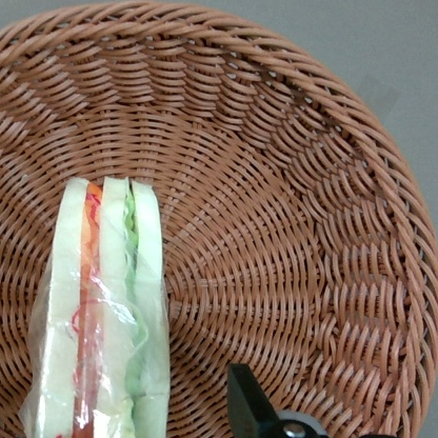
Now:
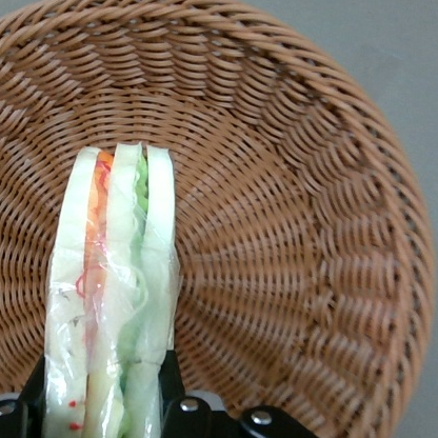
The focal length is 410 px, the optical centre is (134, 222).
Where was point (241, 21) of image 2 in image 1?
[260, 45]
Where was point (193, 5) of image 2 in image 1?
[213, 26]
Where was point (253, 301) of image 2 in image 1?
[257, 328]
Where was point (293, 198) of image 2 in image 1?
[298, 224]
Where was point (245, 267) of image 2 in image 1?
[250, 293]
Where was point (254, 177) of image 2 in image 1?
[261, 201]
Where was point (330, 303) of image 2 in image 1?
[333, 331]
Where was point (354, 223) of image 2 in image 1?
[362, 251]
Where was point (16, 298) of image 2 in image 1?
[7, 323]
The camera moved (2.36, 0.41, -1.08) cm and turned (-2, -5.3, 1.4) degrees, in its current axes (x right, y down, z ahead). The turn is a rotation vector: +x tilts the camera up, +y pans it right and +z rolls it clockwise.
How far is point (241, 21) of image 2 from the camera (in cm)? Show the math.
In image 1: (260, 45)
Lens distortion: small
Without the rotation = (260, 45) rotated by (2, 5.3, -1.4) degrees = (300, 18)
Disparity in x = 300 - 241 = 59 px
Pixels from centre = 300 - 134 = 166 px
Depth = (focal length · move right - pixels from centre · move ahead) / disparity = (410 · 2.36 - 166 · (-1.08)) / 59 = (967.6 - (-179.28)) / 59 = 1146.88 / 59 = 19.4 cm
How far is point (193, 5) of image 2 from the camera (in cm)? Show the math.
In image 1: (213, 26)
Lens distortion: small
Without the rotation = (213, 26) rotated by (2, 5.3, -1.4) degrees = (250, 1)
Disparity in x = 250 - 193 = 57 px
Pixels from centre = 250 - 134 = 116 px
Depth = (focal length · move right - pixels from centre · move ahead) / disparity = (410 · 2.36 - 116 · (-1.08)) / 57 = (967.6 - (-125.28)) / 57 = 1092.88 / 57 = 19.2 cm
